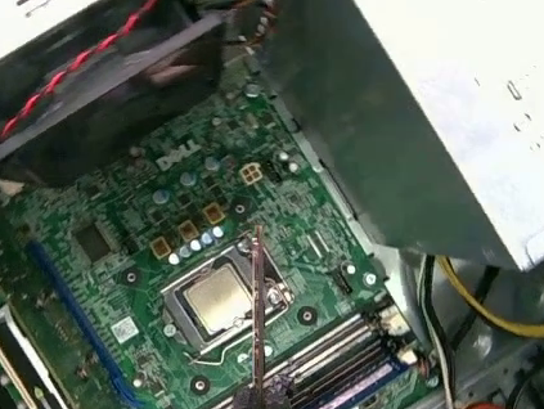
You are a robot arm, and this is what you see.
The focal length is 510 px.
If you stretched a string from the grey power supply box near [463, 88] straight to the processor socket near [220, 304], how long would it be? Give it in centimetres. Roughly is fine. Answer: 18 centimeters
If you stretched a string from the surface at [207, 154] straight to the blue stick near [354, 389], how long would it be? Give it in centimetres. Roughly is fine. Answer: 16 centimeters
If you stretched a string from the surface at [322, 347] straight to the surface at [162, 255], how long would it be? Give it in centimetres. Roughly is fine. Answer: 11 centimeters
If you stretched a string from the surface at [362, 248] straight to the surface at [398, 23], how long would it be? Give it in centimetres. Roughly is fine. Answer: 17 centimeters
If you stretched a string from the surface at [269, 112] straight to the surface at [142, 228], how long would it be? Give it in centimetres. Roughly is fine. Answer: 10 centimeters
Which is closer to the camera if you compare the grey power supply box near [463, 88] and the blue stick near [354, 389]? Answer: the grey power supply box
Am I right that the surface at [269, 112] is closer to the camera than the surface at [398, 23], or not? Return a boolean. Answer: false
